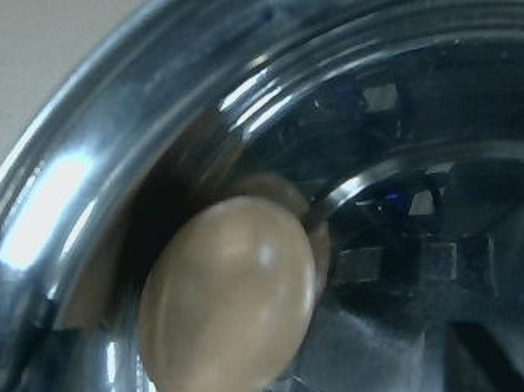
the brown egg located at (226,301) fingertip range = 1 inch
